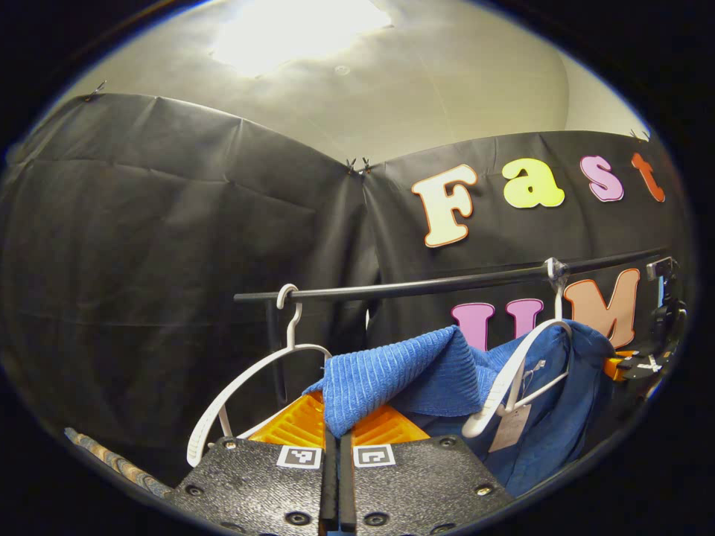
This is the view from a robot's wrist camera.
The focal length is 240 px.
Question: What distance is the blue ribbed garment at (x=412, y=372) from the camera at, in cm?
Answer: About 10.6 centimetres

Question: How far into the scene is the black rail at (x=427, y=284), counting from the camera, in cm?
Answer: About 25.6 centimetres

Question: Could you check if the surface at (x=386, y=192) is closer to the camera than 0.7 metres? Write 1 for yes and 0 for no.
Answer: 0

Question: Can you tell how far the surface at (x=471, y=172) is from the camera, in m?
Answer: About 0.794 metres

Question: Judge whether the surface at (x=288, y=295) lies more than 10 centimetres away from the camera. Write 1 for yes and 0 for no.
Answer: 1

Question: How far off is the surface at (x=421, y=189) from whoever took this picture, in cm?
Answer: About 93.8 centimetres

